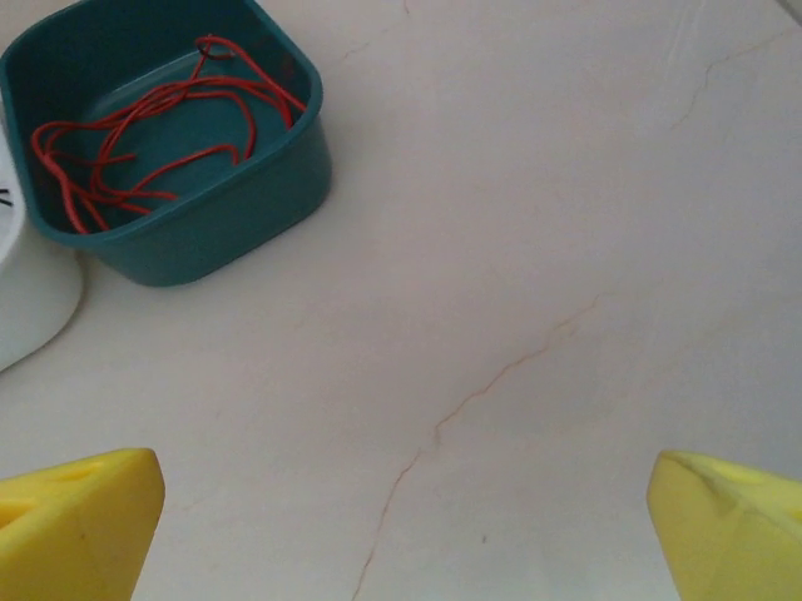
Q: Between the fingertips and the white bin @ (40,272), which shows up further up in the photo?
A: In the photo, the white bin @ (40,272) appears further up.
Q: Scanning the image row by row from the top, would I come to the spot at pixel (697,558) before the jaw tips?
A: No.
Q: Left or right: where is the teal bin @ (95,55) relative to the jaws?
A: The answer is left.
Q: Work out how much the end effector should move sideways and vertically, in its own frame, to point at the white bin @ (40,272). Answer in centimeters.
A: You'd move 18.9 cm left and 2.8 cm down.
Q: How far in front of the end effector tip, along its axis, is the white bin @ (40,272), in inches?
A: 6.4 in from the fingertips.
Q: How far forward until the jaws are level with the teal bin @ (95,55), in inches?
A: Around 13.4 in forward.
